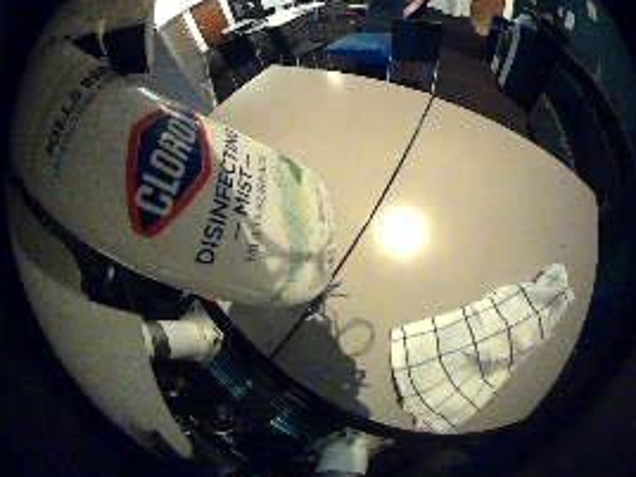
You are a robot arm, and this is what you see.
Along the camera's viewing axis, pixel 390,293 is 317 millimetres out.
Along the camera's viewing axis, pixel 463,98 is 1198 millimetres out.
Along the camera's viewing axis, pixel 392,58 is 857 millimetres out.
Along the camera's viewing axis, pixel 485,243 is 283 millimetres out.
Along the camera's viewing axis, pixel 331,340 is 321 millimetres out.
Along the camera's viewing axis, pixel 257,41 is 1426 millimetres out.
The distance between the lens and pixel 347,314 is 327 millimetres.
